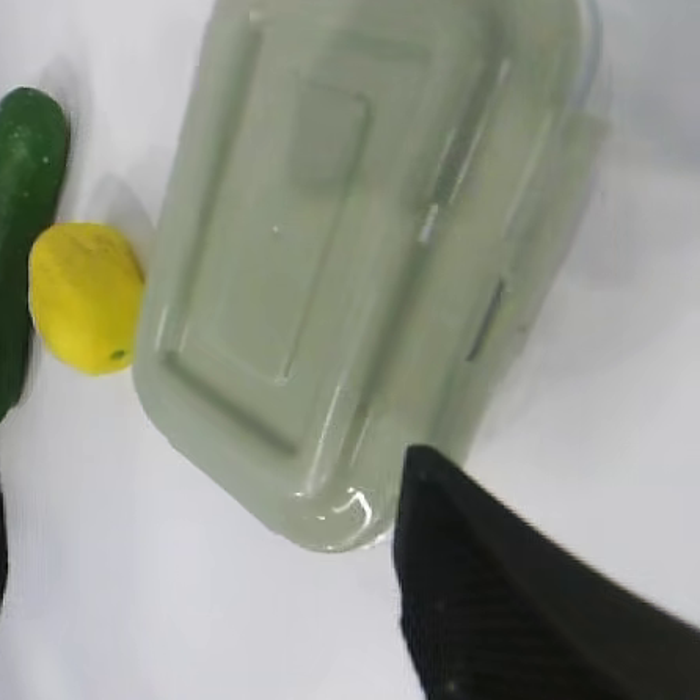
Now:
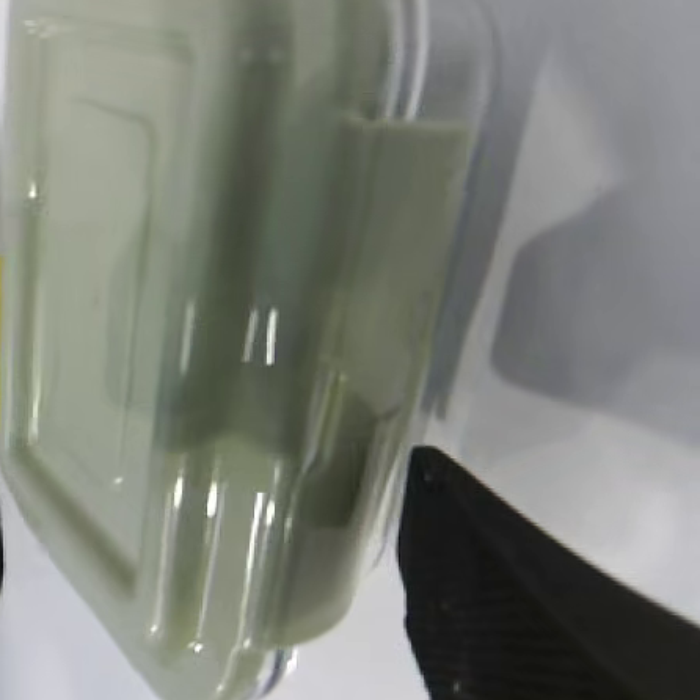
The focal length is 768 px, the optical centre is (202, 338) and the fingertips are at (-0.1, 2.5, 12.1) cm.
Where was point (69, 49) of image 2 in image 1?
[289, 39]
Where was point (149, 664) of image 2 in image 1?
[294, 518]
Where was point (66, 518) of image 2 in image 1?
[220, 412]
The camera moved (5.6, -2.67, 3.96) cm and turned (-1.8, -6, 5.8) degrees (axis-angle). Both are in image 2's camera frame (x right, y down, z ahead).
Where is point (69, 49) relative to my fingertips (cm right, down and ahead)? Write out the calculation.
In image 1: (289, 39)
Lens distortion: small
With the camera's turn undone = (289, 39) rotated by (1.8, 6, -5.8) degrees = (340, -6)
Disparity in x = 340 - 69 = 271 px
Pixels from centre = 340 - 202 = 138 px
Depth = (focal length · move right - pixels from centre · move ahead) / disparity = (768 · 5.6 - 138 · 3.96) / 271 = (4300.8 - 546.48) / 271 = 3754.32 / 271 = 13.9 cm
Right of the camera = (x - centre x) · depth / focal length = (69 - 202) · 13.9 / 768 = -2.4 cm
Down from the camera = (y - centre y) · depth / focal length = (49 - 338) · 13.9 / 768 = -5.2 cm
From the fingertips = (right, down, depth) - fingertips = (-2.4, -5.2, 13.9) - (-0.1, 2.5, 12.1) = (-2.3, -7.7, 1.8) cm
Is that point where the fingertips would close? no
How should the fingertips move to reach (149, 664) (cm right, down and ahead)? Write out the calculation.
In image 1: (294, 518)
Lens distortion: small
With the camera's turn undone = (294, 518) rotated by (1.8, 6, -5.8) degrees = (393, 482)
Disparity in x = 393 - 149 = 244 px
Pixels from centre = 393 - 202 = 191 px
Depth = (focal length · move right - pixels from centre · move ahead) / disparity = (768 · 5.6 - 191 · 3.96) / 244 = (4300.8 - 756.36) / 244 = 3544.44 / 244 = 14.5 cm
Right of the camera = (x - centre x) · depth / focal length = (149 - 202) · 14.5 / 768 = -1.0 cm
Down from the camera = (y - centre y) · depth / focal length = (664 - 338) · 14.5 / 768 = 6.2 cm
From the fingertips = (right, down, depth) - fingertips = (-1.0, 6.2, 14.5) - (-0.1, 2.5, 12.1) = (-0.9, 3.7, 2.4) cm
Is that point where the fingertips would close? no
